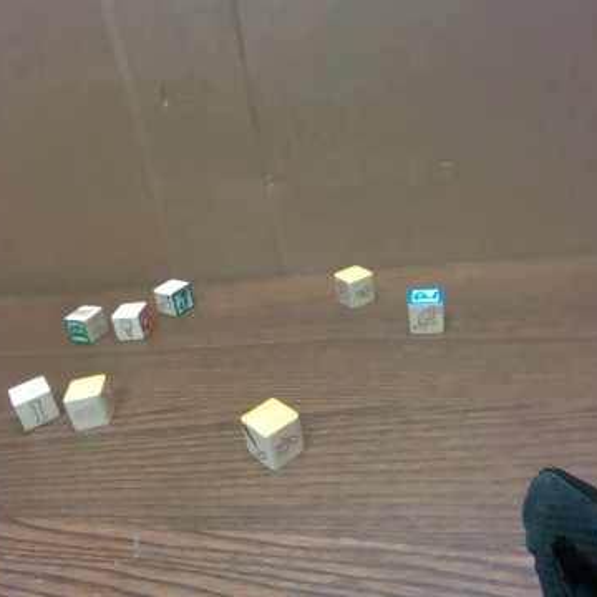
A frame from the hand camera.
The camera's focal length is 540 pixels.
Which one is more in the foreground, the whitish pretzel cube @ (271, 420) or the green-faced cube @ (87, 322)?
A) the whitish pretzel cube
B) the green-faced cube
A
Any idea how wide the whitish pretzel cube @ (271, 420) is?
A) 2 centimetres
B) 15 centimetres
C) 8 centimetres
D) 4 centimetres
D
